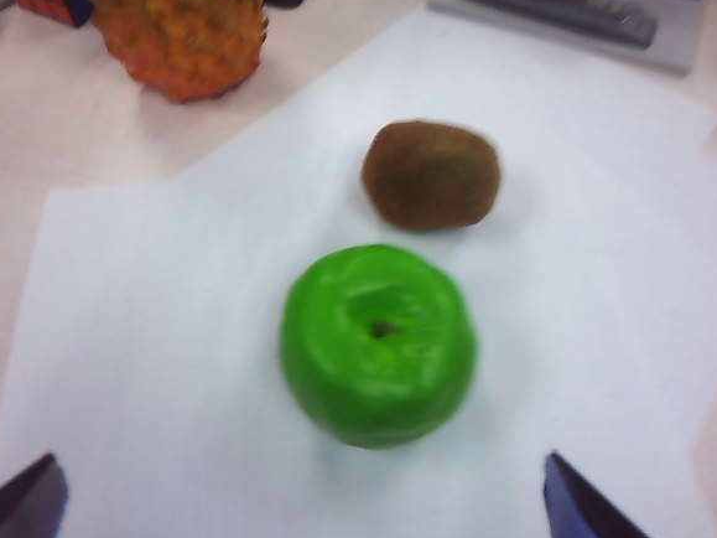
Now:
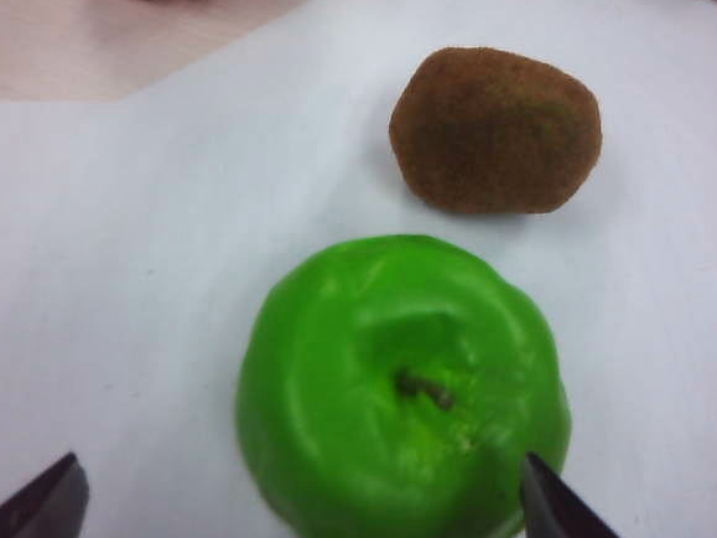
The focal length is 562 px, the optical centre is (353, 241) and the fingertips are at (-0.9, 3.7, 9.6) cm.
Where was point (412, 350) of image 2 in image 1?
[378, 309]
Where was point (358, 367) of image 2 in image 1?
[347, 320]
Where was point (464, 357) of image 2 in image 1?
[407, 309]
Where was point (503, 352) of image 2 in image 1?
[430, 304]
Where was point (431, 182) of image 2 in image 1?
[392, 212]
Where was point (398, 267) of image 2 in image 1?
[365, 262]
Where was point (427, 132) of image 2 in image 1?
[384, 179]
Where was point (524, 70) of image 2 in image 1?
[441, 134]
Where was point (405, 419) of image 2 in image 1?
[376, 345]
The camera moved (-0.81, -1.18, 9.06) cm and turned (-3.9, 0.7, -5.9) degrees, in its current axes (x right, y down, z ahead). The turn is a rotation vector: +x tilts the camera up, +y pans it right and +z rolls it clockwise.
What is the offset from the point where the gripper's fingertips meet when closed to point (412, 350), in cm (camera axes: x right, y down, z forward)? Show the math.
In image 1: (378, 309)
Lens distortion: small
With the camera's turn undone = (378, 309) rotated by (3.9, -0.7, 5.9) degrees = (366, 272)
Disparity in y = 272 - 350 = -78 px
Pixels from centre = 272 - 241 = 31 px
Depth = (focal length * move down - pixels from centre * move ahead) / disparity = (562 * (-1.18) - 31 * 9.06) / (-78) = (-663.16 - 280.86) / (-78) = -944.02 / (-78) = 12.1 cm
Right of the camera = (x - centre x) * depth / focal length = (412 - 353) * 12.1 / 562 = 1.3 cm
Down from the camera = (y - centre y) * depth / focal length = (350 - 241) * 12.1 / 562 = 2.3 cm
Offset = (right, down, depth) - fingertips = (1.3, 2.3, 12.1) - (-0.9, 3.7, 9.6) = (2.2, -1.4, 2.5) cm
Would closing now pinch that exact spot? no
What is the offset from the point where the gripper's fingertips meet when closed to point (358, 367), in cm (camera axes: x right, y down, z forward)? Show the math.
In image 1: (347, 320)
Lens distortion: small
With the camera's turn undone = (347, 320) rotated by (3.9, -0.7, 5.9) degrees = (334, 280)
Disparity in y = 280 - 367 = -87 px
Pixels from centre = 280 - 241 = 39 px
Depth = (focal length * move down - pixels from centre * move ahead) / disparity = (562 * (-1.18) - 39 * 9.06) / (-87) = (-663.16 - 353.34) / (-87) = -1016.5 / (-87) = 11.7 cm
Right of the camera = (x - centre x) * depth / focal length = (358 - 353) * 11.7 / 562 = 0.1 cm
Down from the camera = (y - centre y) * depth / focal length = (367 - 241) * 11.7 / 562 = 2.6 cm
Offset = (right, down, depth) - fingertips = (0.1, 2.6, 11.7) - (-0.9, 3.7, 9.6) = (1.0, -1.1, 2.1) cm
Would closing now pinch that exact spot? no
